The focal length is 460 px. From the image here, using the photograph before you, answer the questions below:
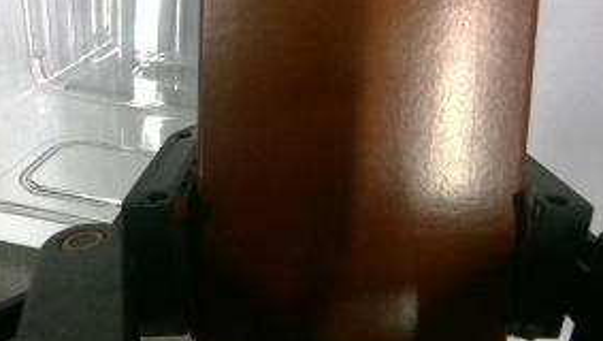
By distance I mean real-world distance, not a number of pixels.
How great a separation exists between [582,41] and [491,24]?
0.389 ft

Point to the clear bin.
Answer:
(96, 47)

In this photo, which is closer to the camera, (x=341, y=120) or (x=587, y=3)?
(x=341, y=120)

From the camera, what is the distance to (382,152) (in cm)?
7.6

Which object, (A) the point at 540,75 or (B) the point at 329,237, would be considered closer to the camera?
(B) the point at 329,237

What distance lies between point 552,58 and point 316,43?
13.3 cm

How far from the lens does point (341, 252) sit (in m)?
0.079

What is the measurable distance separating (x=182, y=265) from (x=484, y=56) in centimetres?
6.0

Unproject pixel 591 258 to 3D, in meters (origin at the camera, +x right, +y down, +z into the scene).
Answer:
(0.047, 0.014, 0.076)

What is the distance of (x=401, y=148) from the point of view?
7.6 centimetres

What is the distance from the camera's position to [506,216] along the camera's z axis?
0.257 feet

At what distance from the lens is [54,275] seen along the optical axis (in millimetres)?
63

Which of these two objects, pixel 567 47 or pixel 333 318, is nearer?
pixel 333 318

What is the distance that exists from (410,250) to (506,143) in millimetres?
24

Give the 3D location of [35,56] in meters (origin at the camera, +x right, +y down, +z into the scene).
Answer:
(-0.112, -0.048, 0.187)

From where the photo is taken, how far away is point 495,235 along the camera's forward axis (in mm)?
79

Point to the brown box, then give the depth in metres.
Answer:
[367,114], 0.075 metres

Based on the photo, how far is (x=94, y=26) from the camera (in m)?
0.179

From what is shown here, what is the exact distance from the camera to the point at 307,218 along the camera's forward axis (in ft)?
0.258
